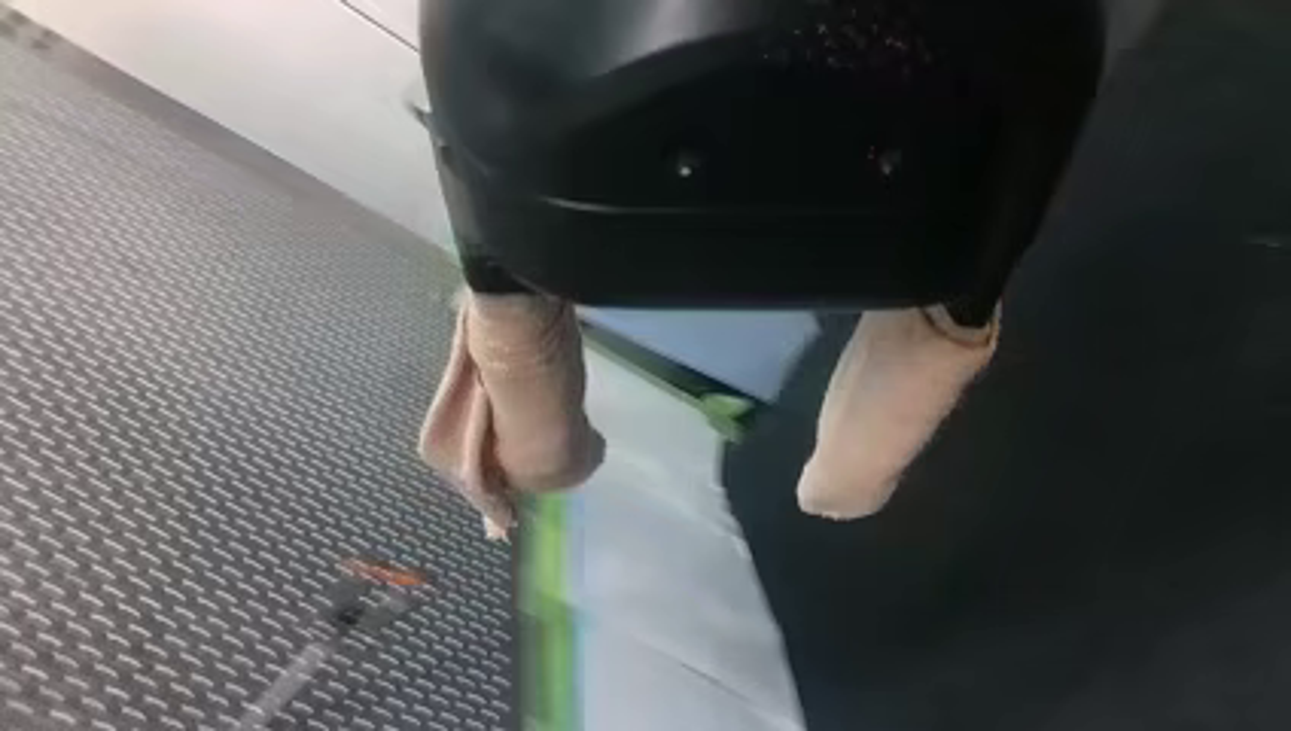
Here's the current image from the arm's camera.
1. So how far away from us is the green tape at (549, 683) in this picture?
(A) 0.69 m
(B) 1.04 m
A
